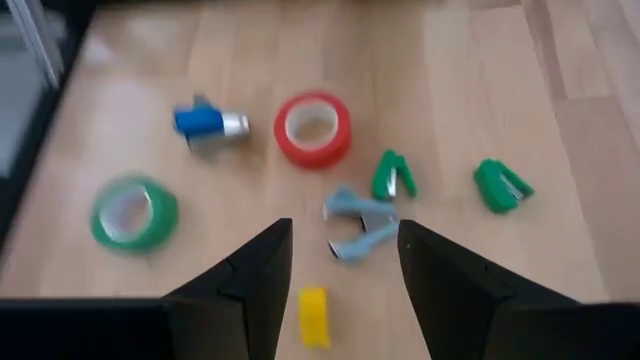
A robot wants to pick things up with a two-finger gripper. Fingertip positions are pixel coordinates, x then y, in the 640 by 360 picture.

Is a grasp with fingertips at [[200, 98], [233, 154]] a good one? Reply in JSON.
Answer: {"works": true}

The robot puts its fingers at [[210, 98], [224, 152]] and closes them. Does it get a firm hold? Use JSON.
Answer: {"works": true}

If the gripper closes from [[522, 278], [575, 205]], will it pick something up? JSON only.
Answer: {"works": false, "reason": "misses"}

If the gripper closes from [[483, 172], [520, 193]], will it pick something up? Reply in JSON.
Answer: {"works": false, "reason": "too_narrow"}

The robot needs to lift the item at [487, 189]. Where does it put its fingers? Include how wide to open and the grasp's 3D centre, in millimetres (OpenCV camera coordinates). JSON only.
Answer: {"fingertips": [[473, 210], [516, 168]], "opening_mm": 48, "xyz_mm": [130, 7, 238]}

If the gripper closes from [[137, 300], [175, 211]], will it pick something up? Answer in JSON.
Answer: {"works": false, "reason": "finger_hits_object"}

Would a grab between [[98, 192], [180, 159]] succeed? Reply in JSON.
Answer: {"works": false, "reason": "slips"}

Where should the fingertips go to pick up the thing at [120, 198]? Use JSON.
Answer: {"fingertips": [[116, 264], [165, 175]]}

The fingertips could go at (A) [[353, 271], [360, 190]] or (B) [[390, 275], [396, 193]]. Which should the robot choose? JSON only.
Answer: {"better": "A", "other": "slips"}

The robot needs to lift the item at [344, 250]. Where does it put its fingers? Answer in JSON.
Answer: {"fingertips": [[358, 282], [360, 179]]}

